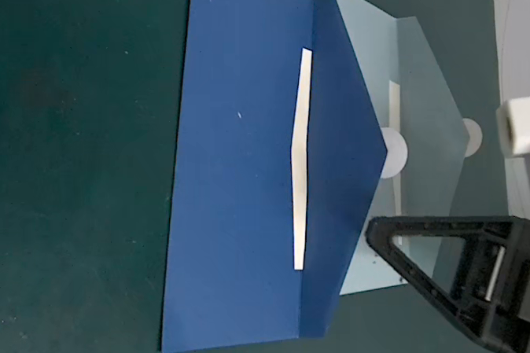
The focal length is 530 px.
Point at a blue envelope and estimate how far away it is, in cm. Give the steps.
Location: (241, 294)
Opposite edges: (178, 138), (385, 156)
Apparent span = √((385 − 178)² + (156 − 138)²) = 208 px
Physical span ≈ 12.4 cm
Distance from the camera = focal length × physical span ÷ apparent span = 530 × 12.4 ÷ 208 = 31.6 cm
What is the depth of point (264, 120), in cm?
33.0
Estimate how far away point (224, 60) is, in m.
0.308
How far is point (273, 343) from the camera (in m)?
0.315
